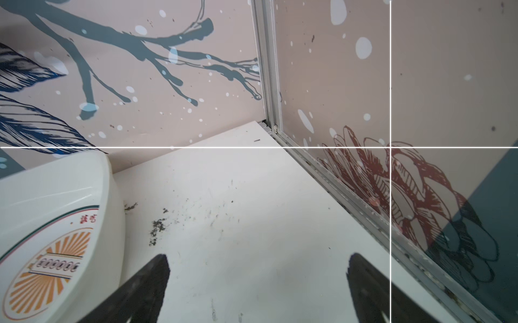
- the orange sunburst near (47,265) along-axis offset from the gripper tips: 116 millimetres.
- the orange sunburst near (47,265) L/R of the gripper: Left.
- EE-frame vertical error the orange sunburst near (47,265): 168 millimetres down.
